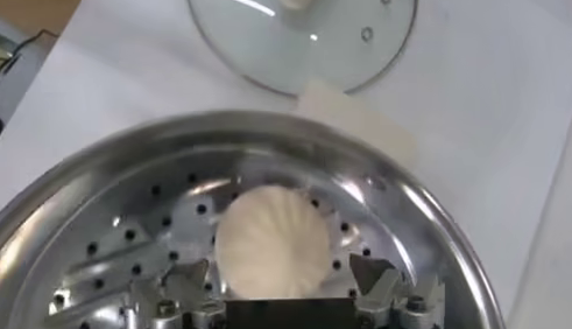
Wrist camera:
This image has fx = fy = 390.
### How far away from the viewer does the spot at (34, 133) sit? No need to be exact. Tell me briefly.
The range from the camera to the spot at (34, 133) is 38 cm.

### Distance of the spot at (241, 209) from the lens? No need to be exact. Tell me briefly.
In camera coordinates, the spot at (241, 209) has a depth of 24 cm.

### Range to the spot at (316, 34)? No need to be exact. Tell me briefly.
From the lens, the spot at (316, 34) is about 46 cm away.

### please estimate depth for the spot at (82, 250)
No need to be exact. Tell me briefly.
The estimated depth of the spot at (82, 250) from the camera is 24 cm.

### What is the distance between the camera and the spot at (381, 244)? No need to be exact. Tell me briefly.
The z-distance from the camera to the spot at (381, 244) is 27 cm.

### Depth reading at the spot at (163, 42)? No need to be exact. Tell me briefly.
Relative to the camera, the spot at (163, 42) sits at a depth of 42 cm.

